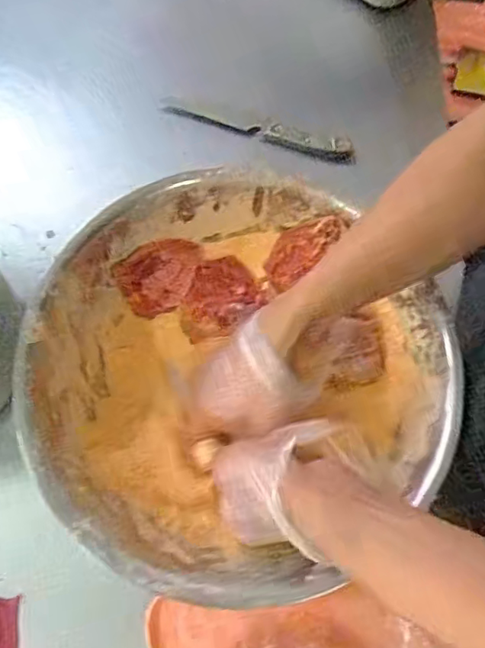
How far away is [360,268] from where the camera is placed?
0.389 meters

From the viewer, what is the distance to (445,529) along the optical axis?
1.073 ft

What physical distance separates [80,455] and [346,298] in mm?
267

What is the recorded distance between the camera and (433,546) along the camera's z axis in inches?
12.75

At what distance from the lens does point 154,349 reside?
1.885ft

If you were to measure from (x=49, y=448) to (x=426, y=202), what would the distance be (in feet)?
1.105

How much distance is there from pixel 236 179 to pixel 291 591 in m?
0.341

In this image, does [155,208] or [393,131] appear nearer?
[155,208]

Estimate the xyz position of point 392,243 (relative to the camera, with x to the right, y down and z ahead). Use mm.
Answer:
(105, -57, 380)

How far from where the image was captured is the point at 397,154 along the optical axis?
100.2cm

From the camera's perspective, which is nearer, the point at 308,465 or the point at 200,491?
the point at 308,465

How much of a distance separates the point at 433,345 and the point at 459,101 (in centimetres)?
92.1

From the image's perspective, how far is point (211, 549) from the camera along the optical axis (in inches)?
18.96

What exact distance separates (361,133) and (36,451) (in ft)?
2.616

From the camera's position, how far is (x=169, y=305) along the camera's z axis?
0.552m

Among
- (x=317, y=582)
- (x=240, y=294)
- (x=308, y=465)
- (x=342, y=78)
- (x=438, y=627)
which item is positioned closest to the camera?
(x=438, y=627)

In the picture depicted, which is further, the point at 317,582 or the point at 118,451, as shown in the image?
the point at 118,451

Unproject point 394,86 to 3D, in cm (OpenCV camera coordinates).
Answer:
(26.2, -40.8, 91.9)

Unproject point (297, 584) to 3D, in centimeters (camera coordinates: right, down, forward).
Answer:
(4.0, 18.6, 40.0)

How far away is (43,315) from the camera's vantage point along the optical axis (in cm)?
44.4

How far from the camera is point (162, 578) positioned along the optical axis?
1.281ft

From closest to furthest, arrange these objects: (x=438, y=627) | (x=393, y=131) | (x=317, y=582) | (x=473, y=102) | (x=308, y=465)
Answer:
1. (x=438, y=627)
2. (x=308, y=465)
3. (x=317, y=582)
4. (x=393, y=131)
5. (x=473, y=102)

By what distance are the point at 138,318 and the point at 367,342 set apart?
0.770ft
